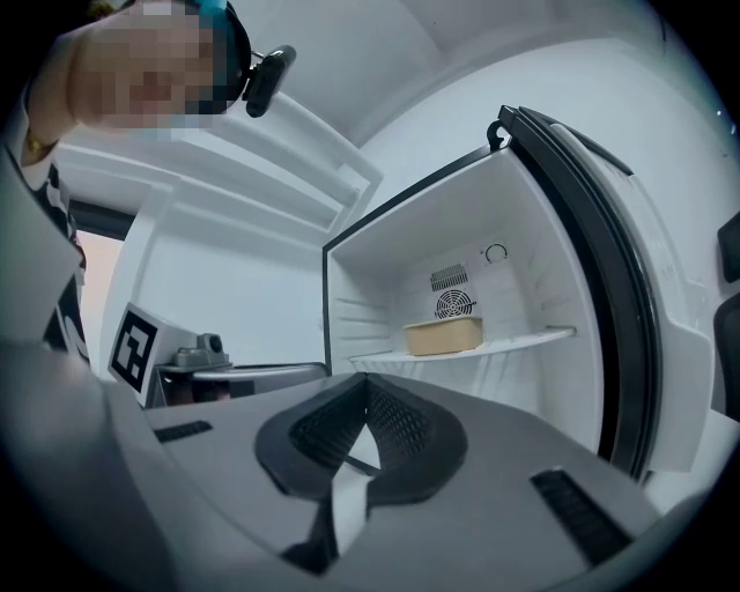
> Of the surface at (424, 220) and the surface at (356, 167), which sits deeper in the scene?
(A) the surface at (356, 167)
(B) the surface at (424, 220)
(A)
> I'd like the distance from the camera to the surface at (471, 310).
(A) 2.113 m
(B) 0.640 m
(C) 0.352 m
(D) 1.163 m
(C)
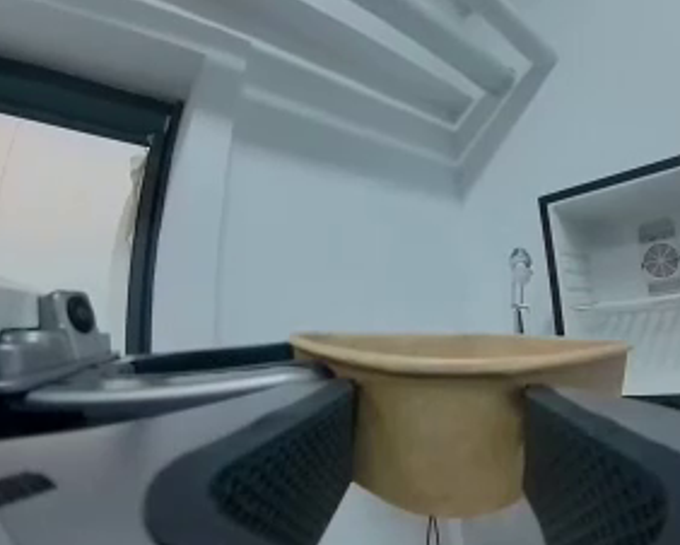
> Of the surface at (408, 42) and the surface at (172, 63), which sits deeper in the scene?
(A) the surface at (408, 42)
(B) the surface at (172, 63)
(A)
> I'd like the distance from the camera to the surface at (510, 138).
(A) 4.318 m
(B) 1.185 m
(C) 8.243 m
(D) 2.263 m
(B)
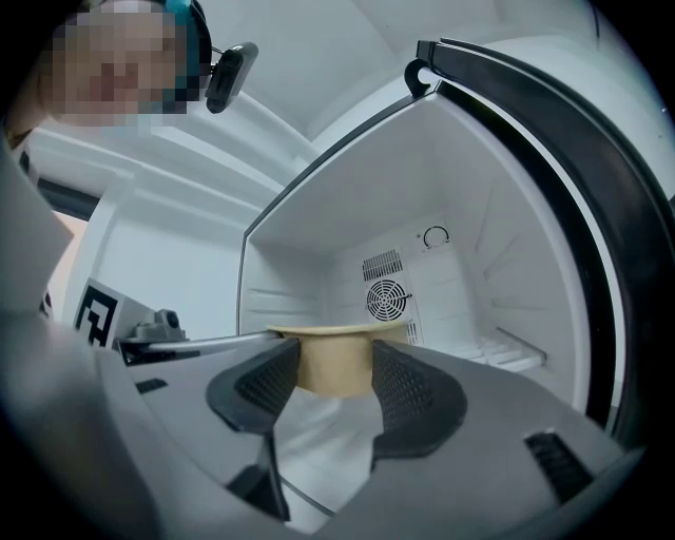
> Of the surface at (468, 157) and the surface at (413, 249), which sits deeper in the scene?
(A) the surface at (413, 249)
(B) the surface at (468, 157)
(A)
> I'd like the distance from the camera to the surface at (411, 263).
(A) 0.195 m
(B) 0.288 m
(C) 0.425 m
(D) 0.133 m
(B)
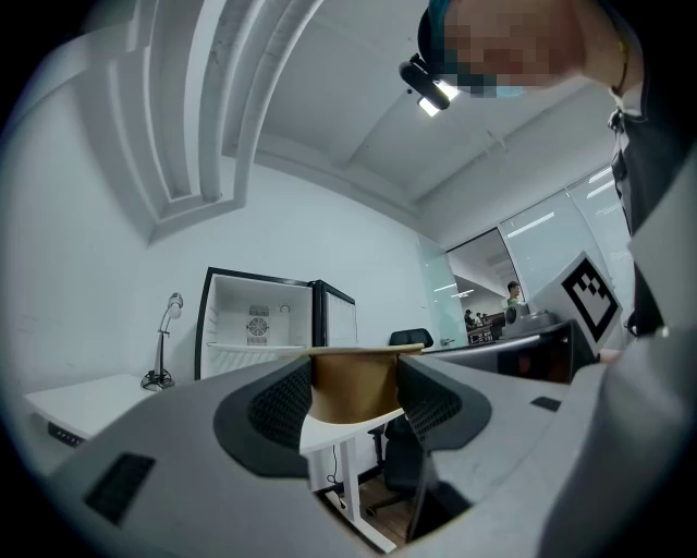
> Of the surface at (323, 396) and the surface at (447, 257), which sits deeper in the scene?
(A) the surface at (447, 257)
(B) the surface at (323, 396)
(A)
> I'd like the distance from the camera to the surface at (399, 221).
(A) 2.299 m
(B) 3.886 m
(A)
